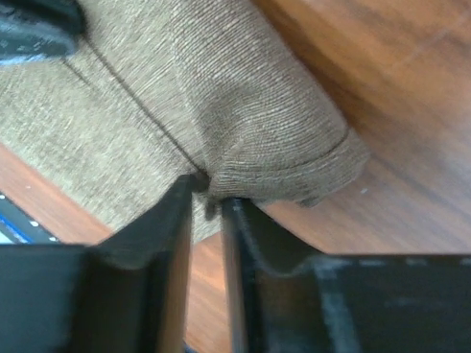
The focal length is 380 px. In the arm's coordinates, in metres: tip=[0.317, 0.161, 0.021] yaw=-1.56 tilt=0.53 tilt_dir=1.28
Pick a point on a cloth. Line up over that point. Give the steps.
Cloth: pixel (180, 82)
Spot straight below the gripper: (206, 180)
Offset right in the image ≈ -0.002 m
Offset up in the image ≈ 0.051 m
Image right, in the arm's axes = (cos(yaw), sin(yaw)) = (cos(-1.56), sin(-1.56)) = (0.011, -1.000)
Image up, in the arm's axes = (-sin(yaw), cos(yaw)) = (1.000, 0.011)
Move = offset right × image right + offset up × image up = -0.002 × (0.011, -1.000) + 0.051 × (1.000, 0.011) = (0.051, 0.003) m
Target = tip + move = (0.317, 0.161) + (0.051, 0.003) = (0.368, 0.164) m
Distance to move = √(0.051² + 0.003²) = 0.051 m
Lined up before the move (within 0.02 m)? 0.051 ≥ 0.02, so no
